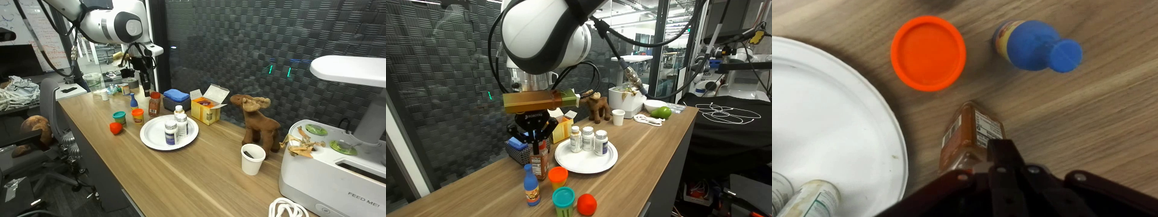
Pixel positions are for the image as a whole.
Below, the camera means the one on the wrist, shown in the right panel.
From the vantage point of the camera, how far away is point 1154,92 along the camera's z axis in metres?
0.277

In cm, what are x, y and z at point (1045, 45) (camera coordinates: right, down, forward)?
(4.4, -3.5, 15.9)

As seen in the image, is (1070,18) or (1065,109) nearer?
(1070,18)

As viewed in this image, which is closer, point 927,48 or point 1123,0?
point 927,48

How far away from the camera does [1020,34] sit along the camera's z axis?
183 mm

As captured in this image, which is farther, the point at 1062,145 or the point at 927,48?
the point at 1062,145

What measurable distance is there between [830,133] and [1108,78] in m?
0.263

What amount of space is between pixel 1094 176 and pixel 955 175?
6.0cm

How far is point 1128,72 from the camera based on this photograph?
0.269 m

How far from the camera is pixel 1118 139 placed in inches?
11.40

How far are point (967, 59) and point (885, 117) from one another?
8.7 cm

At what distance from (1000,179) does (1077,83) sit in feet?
0.591

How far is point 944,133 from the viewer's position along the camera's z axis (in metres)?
0.267

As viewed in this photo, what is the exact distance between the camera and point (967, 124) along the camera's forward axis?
20.0cm

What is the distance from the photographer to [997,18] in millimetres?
242

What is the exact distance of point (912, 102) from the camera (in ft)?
0.840

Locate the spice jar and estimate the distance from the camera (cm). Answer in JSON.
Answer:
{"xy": [968, 129], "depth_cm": 19.2}

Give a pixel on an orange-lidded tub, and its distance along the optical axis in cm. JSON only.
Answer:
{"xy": [928, 52], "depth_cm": 19.4}

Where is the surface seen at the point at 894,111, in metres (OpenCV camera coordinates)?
(-0.065, 0.003, 0.257)
